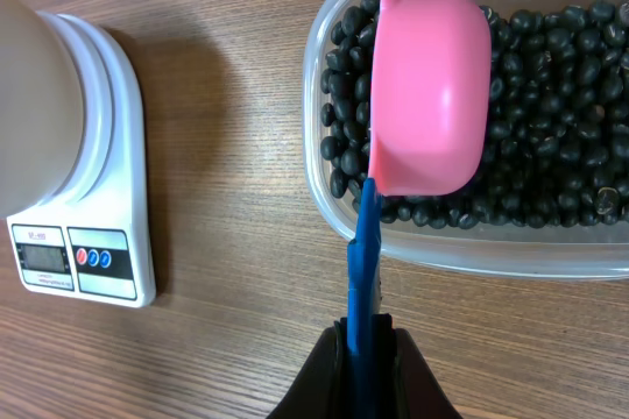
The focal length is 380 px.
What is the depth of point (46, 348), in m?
0.354
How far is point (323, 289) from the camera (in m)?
0.243
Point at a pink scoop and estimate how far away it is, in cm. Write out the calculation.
Position in the image: (433, 40)
Edge pixels: (372, 95), (487, 99)
Size in the image = sqrt((487 - 372)^2 + (99 - 95)^2) = 115 px
Physical size: about 3.7 cm
Depth = focal length * physical size / size in the image = 380 * 3.7 / 115 = 12.2 cm
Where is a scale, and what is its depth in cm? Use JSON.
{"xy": [78, 234], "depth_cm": 29.0}
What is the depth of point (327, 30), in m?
0.149
